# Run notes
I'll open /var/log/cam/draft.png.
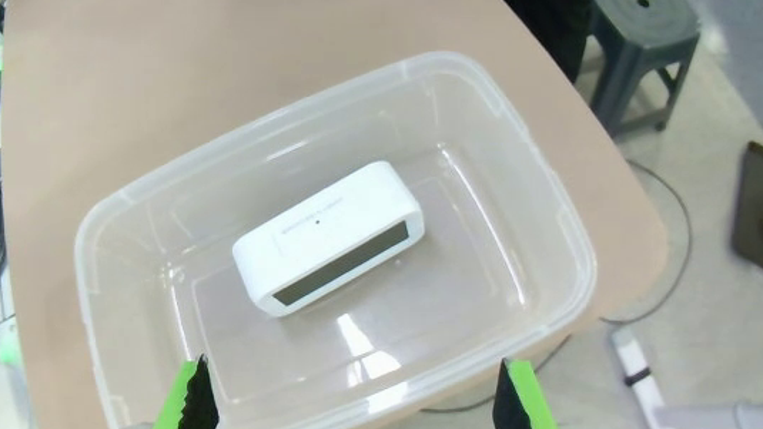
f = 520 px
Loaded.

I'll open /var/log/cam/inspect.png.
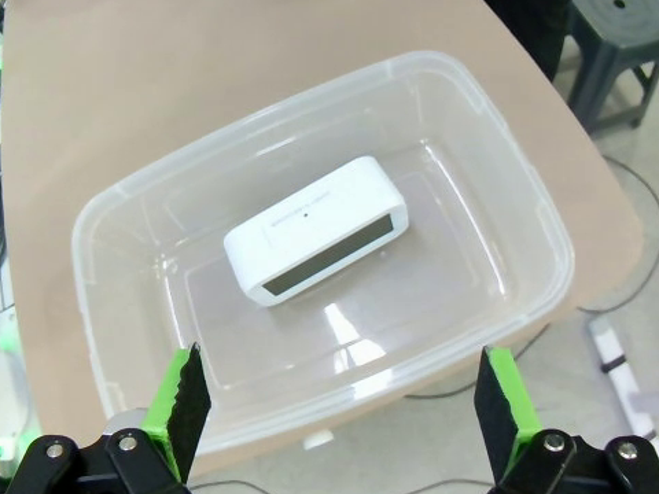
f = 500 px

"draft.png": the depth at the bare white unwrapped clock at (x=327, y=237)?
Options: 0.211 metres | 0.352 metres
0.352 metres
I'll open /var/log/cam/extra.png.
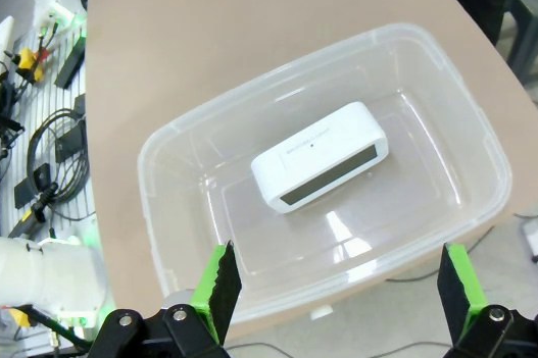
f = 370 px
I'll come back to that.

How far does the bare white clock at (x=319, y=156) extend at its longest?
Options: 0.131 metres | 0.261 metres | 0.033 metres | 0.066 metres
0.131 metres
